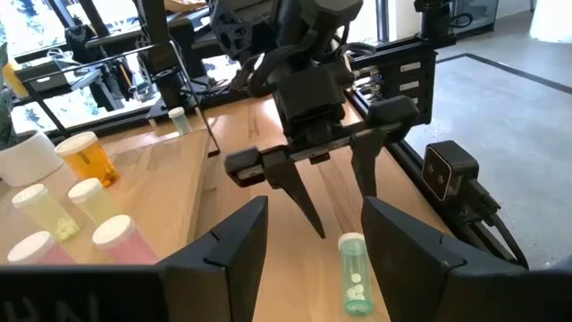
In a left-right flipped copy of this picture, which side would the white cap at 80,141 be on relative to the greenish medicine bottle at 358,305, left or right?
Answer:
right
Suppose the white cap at 80,141 and the greenish medicine bottle at 358,305 switched positions. On which side of the greenish medicine bottle at 358,305 would the white cap at 80,141 then be, left or right?
Answer:
right
Comparing closeness to the camera, which of these claims is accurate: the white cap at 80,141 is nearer or the greenish medicine bottle at 358,305 is nearer?
Answer:
the greenish medicine bottle is nearer
Seen from the camera, to align the gripper with the pink bottle at 118,238, should I move the gripper right or left?
Answer:
left
Suppose the planner mirrors the frame horizontally. Which side, left or right, holds the pink bottle at 118,238?
Answer:
right
In a depth map where nearer surfaces are rendered brighter, which of the pink bottle at 118,238 or the white cap at 80,141 would appear darker?
Answer:
the white cap
